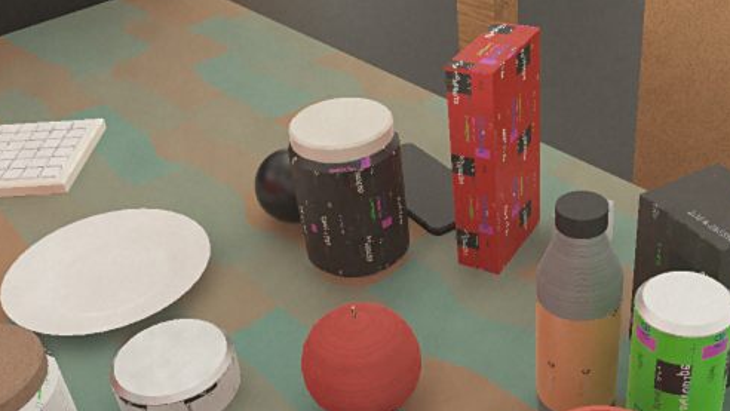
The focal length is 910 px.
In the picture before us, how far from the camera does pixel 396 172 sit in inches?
27.96

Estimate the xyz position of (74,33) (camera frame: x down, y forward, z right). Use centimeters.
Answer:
(-22.9, 125.8, -38.6)

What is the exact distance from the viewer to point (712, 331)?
1.497 feet

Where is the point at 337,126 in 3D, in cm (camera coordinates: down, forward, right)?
(-5.9, 69.8, -2.0)

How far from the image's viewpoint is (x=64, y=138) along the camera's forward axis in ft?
3.19

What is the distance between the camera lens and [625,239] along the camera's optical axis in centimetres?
74.3

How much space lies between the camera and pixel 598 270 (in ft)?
1.69

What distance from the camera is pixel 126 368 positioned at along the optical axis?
0.63 meters

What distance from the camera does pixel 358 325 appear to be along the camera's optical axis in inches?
22.84

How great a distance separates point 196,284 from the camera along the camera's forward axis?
2.492 feet

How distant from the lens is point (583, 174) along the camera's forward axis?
0.83 m
